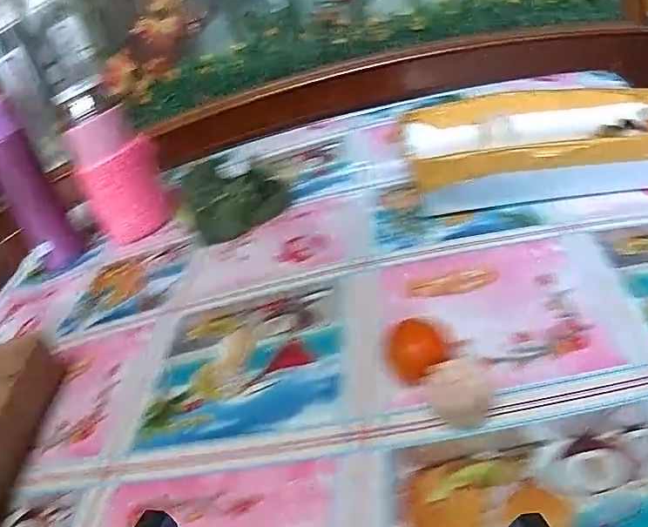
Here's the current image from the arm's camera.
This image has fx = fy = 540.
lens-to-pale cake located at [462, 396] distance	9 inches
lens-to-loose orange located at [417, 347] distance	10 inches
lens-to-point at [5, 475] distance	11 inches
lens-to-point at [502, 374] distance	10 inches
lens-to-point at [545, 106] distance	20 inches
